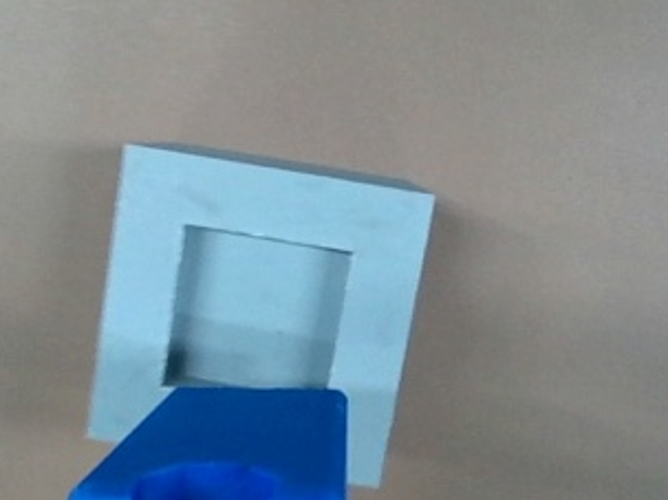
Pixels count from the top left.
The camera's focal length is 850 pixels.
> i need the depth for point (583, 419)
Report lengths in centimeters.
Estimated at 33.9 centimeters.
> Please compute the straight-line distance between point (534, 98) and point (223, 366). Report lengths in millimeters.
I get 156 millimeters.
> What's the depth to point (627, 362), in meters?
Estimated at 0.336 meters.
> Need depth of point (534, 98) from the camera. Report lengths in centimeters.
32.3 centimeters from the camera.
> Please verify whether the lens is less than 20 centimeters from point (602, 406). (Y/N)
N
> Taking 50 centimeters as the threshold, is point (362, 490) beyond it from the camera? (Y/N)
N
